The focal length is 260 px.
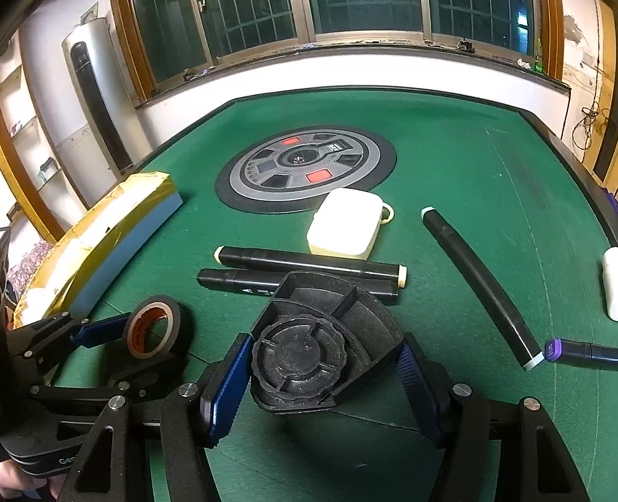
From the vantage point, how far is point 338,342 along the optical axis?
10.1 cm

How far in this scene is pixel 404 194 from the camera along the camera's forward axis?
0.768 ft

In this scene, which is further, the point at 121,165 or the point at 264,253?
the point at 121,165

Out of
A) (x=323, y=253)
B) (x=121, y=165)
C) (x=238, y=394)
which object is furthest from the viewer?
(x=121, y=165)

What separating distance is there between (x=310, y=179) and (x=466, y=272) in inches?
7.27

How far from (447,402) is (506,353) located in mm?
97

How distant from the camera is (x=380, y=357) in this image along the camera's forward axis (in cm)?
9.2

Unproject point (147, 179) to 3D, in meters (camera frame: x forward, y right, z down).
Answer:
(0.298, -0.221, -0.101)

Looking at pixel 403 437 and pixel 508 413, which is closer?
pixel 508 413

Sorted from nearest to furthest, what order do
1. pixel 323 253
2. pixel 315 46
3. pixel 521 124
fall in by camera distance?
pixel 323 253 → pixel 521 124 → pixel 315 46

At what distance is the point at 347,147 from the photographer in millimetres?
319

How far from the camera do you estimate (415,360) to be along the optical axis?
0.085 m

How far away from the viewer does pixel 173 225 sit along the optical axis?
271mm

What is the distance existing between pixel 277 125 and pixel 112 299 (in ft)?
1.259

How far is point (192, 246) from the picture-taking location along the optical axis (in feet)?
0.775

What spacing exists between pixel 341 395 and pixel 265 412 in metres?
0.062

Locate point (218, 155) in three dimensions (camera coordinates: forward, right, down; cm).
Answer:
(38.8, -14.7, -15.6)

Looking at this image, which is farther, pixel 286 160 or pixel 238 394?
pixel 286 160

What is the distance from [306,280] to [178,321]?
3.92 inches

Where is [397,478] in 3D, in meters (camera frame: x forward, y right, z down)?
(0.086, 0.043, 0.112)

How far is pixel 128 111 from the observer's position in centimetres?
131.3

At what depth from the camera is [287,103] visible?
0.553m

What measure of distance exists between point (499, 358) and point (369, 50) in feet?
4.422
